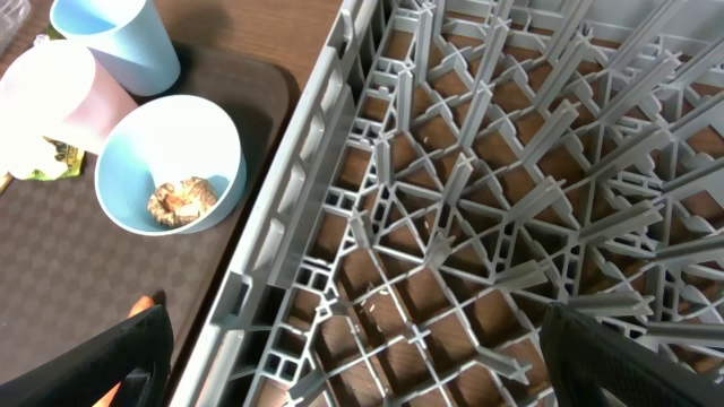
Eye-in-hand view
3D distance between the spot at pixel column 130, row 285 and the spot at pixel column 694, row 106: 0.50 metres
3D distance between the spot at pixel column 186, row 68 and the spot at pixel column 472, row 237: 0.32 metres
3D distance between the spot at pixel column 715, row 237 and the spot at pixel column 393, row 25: 0.30 metres
